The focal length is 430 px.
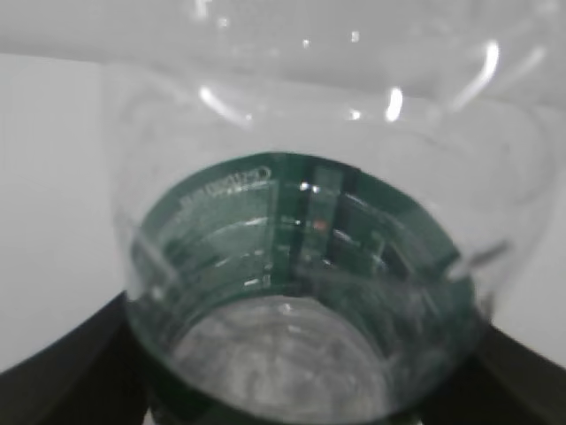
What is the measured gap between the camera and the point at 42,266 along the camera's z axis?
6.69 inches

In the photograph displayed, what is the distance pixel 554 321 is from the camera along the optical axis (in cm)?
17.2

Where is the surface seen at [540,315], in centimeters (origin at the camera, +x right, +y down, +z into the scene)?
(10.2, 4.7, 17.4)

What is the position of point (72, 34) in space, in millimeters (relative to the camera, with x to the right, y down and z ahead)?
(-163, -125, 336)

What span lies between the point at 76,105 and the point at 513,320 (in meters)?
0.258

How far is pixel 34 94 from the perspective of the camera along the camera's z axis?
272mm

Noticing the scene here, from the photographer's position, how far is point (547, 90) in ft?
1.136

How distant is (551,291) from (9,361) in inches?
8.09

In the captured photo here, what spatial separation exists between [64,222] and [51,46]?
0.710 ft

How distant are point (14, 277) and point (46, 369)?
111 millimetres

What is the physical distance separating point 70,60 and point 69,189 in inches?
5.97

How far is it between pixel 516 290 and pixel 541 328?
0.018m

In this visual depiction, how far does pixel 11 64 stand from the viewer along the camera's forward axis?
30.1 cm

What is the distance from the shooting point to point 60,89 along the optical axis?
0.281 meters

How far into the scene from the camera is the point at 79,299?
0.160 meters

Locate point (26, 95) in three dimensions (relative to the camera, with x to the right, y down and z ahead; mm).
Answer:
(-160, -63, 270)

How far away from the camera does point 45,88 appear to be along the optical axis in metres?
0.280

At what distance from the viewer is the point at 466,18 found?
13.02 inches
